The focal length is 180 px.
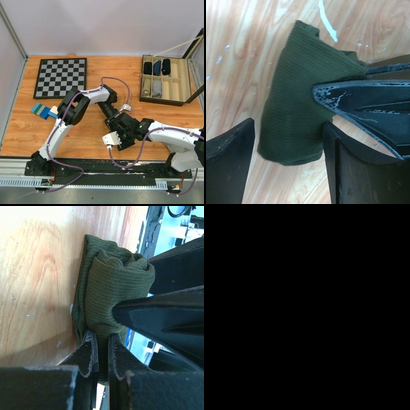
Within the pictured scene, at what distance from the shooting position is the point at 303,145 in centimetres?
15.1

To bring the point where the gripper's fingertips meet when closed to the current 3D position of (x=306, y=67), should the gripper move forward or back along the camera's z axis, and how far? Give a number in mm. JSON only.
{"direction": "back", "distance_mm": 22}

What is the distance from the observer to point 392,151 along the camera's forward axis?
0.137 meters

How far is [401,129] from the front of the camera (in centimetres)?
13.2

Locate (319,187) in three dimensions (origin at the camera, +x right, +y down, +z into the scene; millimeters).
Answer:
(15, 112, 239)

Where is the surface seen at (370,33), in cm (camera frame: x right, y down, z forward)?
(5.2, -5.8, 15.7)

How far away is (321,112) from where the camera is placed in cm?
14.5

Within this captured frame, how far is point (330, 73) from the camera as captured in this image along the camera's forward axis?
0.420 feet

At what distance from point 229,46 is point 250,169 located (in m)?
0.126

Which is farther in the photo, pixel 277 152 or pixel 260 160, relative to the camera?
pixel 260 160

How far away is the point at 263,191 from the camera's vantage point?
0.686 ft

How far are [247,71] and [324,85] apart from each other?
6.0cm

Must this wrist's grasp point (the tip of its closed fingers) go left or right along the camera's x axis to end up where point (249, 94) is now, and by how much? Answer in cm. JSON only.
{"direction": "left", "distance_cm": 3.2}

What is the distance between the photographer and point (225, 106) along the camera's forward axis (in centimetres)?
14.6

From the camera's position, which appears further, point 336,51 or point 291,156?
point 291,156

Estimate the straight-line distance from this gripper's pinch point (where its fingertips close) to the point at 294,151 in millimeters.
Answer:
24

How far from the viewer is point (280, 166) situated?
0.198 meters

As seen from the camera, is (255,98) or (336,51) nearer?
(336,51)

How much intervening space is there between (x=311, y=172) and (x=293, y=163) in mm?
75

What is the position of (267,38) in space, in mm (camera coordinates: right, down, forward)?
(-30, -47, 132)

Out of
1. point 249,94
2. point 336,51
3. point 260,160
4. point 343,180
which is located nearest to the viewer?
point 343,180

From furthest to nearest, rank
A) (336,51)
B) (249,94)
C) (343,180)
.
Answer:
(249,94), (336,51), (343,180)

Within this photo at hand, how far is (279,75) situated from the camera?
134 millimetres

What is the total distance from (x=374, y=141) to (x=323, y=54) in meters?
0.148

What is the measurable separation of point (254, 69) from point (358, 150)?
9.8cm

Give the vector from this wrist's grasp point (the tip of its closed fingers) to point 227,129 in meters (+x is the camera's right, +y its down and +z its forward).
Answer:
(-0.054, 0.007, 0.008)
